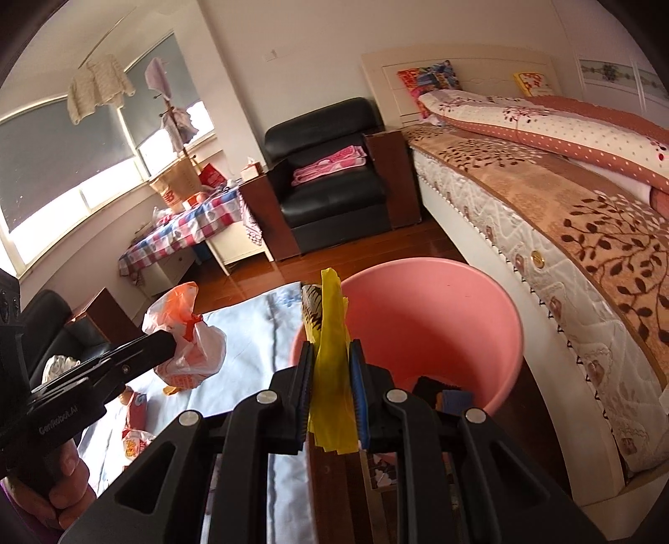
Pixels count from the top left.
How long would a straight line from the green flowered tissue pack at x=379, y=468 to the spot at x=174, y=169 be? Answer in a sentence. I can't answer that: there isn't a green flowered tissue pack in the photo.
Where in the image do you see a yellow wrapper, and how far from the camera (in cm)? x=330, y=335, 11 centimetres
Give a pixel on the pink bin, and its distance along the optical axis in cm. x=439, y=318, 32 centimetres
